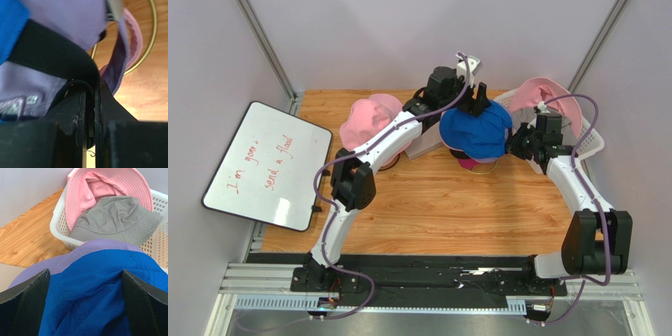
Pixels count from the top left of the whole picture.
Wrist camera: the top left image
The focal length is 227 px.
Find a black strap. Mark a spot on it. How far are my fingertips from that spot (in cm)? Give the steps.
Where the fingertips would meet: pixel (92, 84), depth ~ 14.9 cm
Black strap: pixel (51, 52), depth ~ 11.6 cm
Forward = object depth - fingertip depth = 11.6 - 14.9 = -3.3 cm
Right of the fingertips ~ -2.1 cm
Down from the fingertips ~ -2.0 cm
Distance = sqrt(forward**2 + right**2 + down**2) = sqrt((-3.3)**2 + (-2.1)**2 + (-2.0)**2) = 4.4 cm
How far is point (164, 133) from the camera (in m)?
0.033
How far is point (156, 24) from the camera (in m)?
0.263
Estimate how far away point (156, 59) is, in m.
0.268
